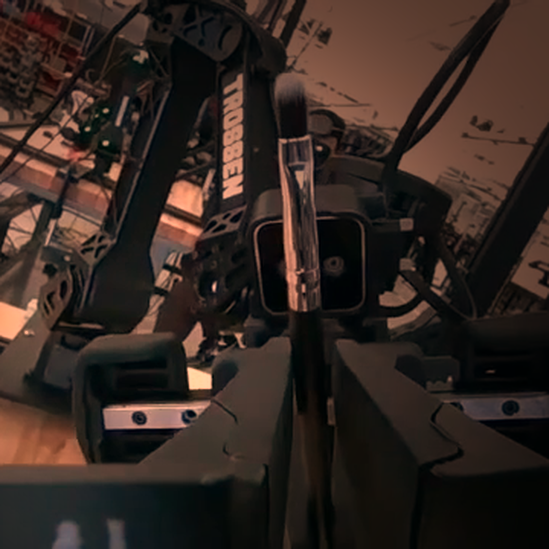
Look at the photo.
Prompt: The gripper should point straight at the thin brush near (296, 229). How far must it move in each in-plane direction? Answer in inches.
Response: 0.2 inches left; 1.3 inches up

